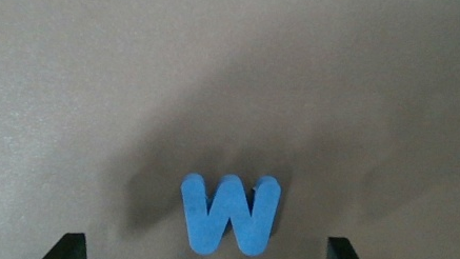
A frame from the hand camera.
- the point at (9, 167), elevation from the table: 0.0 inches.
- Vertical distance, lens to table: 6.1 inches.
